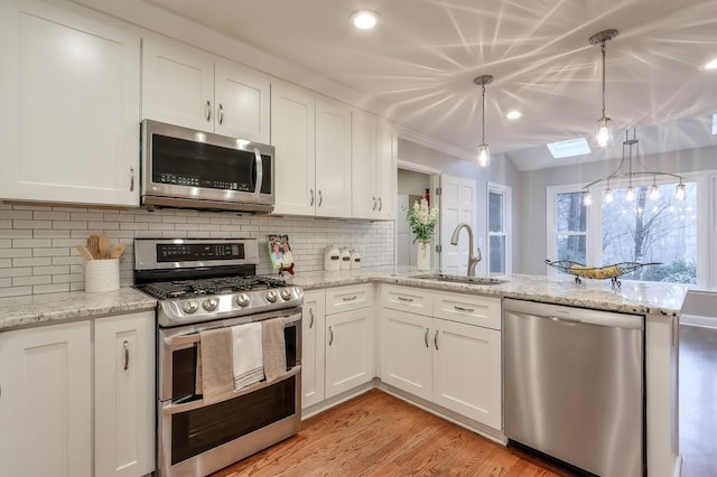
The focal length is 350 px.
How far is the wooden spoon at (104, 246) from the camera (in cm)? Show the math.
Edges: (104, 234), (104, 258)
Physical span across the view: about 13.4 cm
Span in the image = 258 - 234 = 24 px
Distance = focal length * physical span / span in the image = 350 * 13.4 / 24 = 195.4 cm
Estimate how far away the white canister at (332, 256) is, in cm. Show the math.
Edges: (331, 244), (331, 271)
Physical span across the view: about 23.5 cm
Span in the image = 271 - 244 = 27 px
Distance = focal length * physical span / span in the image = 350 * 23.5 / 27 = 304.6 cm
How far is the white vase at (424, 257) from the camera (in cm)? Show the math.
Edges: (423, 241), (423, 270)
Physical span across the view: about 26.4 cm
Span in the image = 270 - 241 = 29 px
Distance = focal length * physical span / span in the image = 350 * 26.4 / 29 = 318.6 cm
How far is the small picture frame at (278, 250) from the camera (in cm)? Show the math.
Edges: (276, 234), (284, 270)
Physical span across the view: about 28.5 cm
Span in the image = sqrt((284 - 276)^2 + (270 - 234)^2) = 37 px
Distance = focal length * physical span / span in the image = 350 * 28.5 / 37 = 269.6 cm
